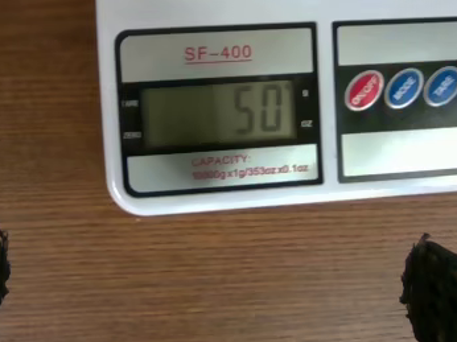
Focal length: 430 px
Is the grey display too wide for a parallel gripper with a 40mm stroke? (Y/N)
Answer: N
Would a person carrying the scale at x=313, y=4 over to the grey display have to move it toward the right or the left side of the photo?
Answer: left
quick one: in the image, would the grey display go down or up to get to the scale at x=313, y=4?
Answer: up
